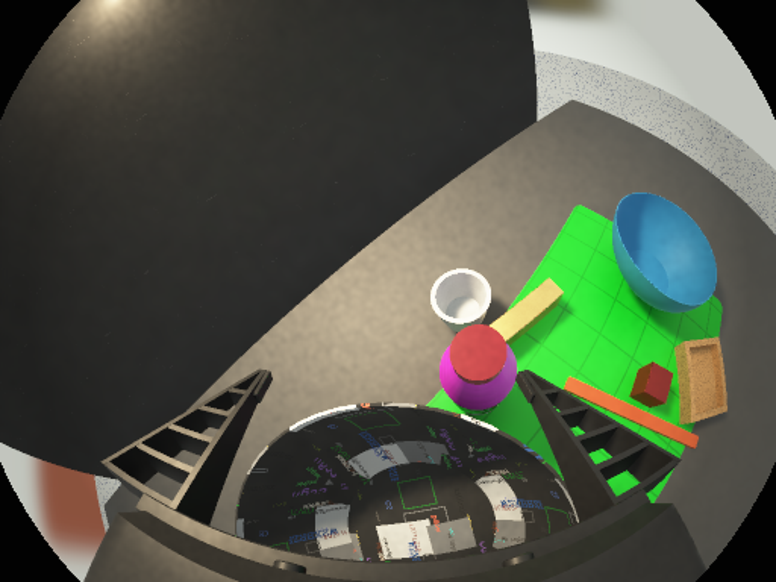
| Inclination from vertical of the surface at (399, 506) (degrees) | 90 |
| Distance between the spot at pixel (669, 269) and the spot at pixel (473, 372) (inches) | 13 |
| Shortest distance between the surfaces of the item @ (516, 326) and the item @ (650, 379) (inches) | 5 |
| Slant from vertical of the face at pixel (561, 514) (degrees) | 13 |
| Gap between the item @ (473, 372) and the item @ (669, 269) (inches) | 6 |
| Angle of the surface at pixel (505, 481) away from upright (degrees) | 34 |
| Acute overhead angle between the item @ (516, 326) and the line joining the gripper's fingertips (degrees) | 29 |
